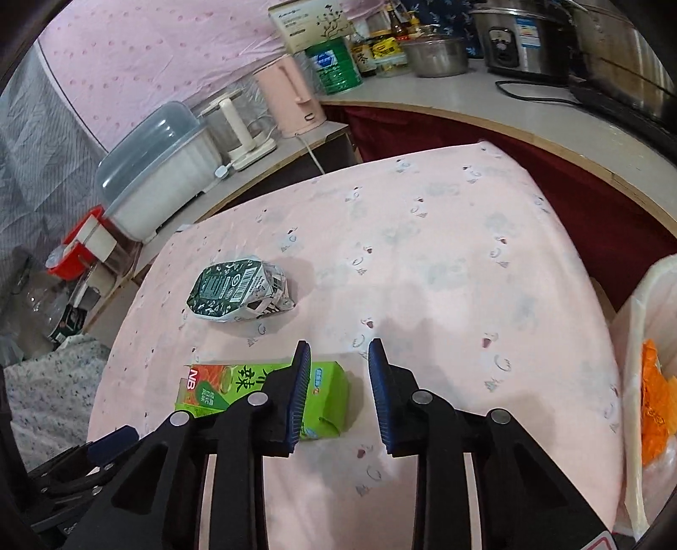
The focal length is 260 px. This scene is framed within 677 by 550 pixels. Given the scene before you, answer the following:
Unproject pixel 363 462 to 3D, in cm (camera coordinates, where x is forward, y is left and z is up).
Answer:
(13.3, -1.4, -10.8)

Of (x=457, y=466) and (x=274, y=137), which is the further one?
(x=274, y=137)

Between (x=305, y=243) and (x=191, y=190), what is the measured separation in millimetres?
564

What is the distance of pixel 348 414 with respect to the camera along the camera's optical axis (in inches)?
6.17

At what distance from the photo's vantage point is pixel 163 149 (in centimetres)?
53.0

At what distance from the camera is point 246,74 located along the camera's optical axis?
63.9cm

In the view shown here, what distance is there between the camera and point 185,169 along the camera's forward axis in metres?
0.572

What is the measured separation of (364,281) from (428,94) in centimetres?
45.1

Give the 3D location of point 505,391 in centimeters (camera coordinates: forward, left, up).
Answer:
(12.5, -9.9, -6.4)

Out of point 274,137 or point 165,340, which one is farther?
point 274,137

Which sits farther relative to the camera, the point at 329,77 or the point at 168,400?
the point at 329,77

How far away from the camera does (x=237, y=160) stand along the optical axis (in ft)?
2.117

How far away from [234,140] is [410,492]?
0.843 meters

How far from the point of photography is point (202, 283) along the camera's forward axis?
25.4cm

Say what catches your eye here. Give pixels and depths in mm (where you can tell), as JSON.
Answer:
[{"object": "green tin", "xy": [334, 63], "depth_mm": 572}, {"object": "flattened light green box", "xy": [211, 385], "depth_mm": 186}, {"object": "white bin liner", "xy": [635, 338]}, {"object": "crushed dark green carton", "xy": [237, 290], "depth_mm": 204}]

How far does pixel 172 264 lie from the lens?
417 millimetres

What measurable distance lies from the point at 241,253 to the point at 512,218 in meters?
0.314

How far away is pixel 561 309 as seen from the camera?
0.134 m
